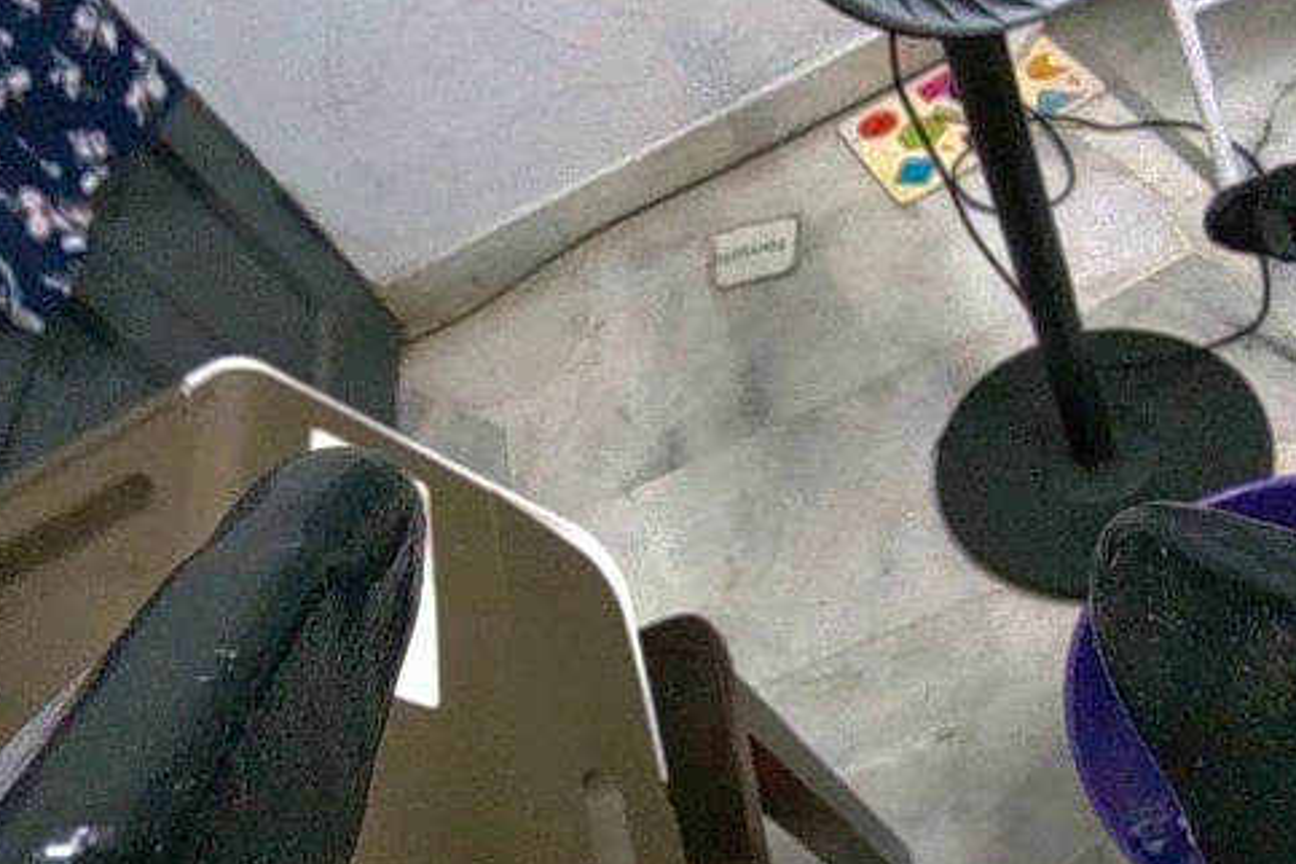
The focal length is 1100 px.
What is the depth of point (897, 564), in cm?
102.8
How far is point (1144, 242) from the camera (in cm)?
110.9
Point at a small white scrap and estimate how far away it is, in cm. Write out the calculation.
Position in the image: (749, 253)
Edge pixels: (711, 262), (795, 244)
Size in pixels = √((795 − 711)² + (262 − 244)²) = 86 px
Real size ≈ 10.7 cm
Depth = focal length × real size / size in pixels = 1100 × 10.7 / 86 = 136.9 cm
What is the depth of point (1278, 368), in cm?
97.7
